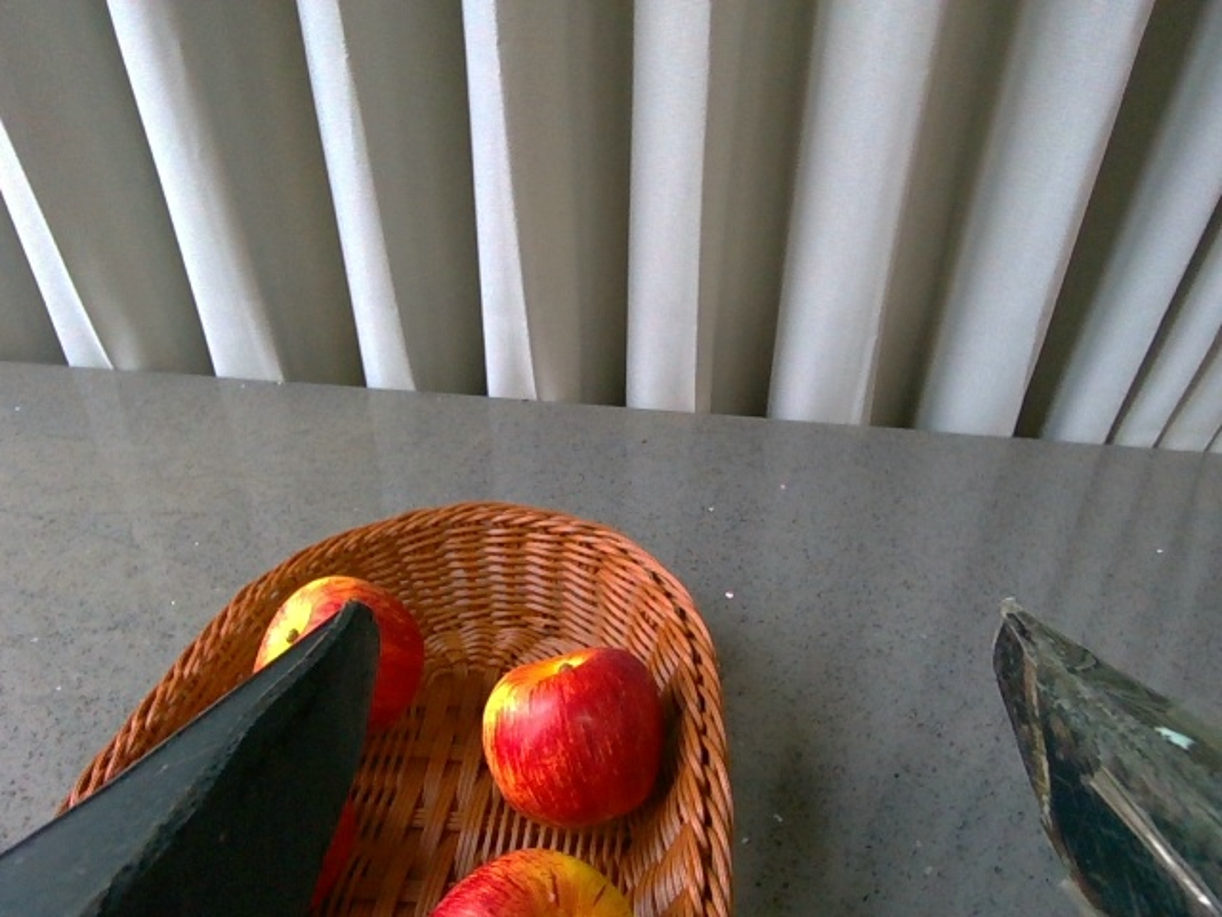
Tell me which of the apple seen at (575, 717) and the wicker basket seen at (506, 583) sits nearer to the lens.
apple
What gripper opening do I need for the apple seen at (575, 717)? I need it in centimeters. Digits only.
7.0
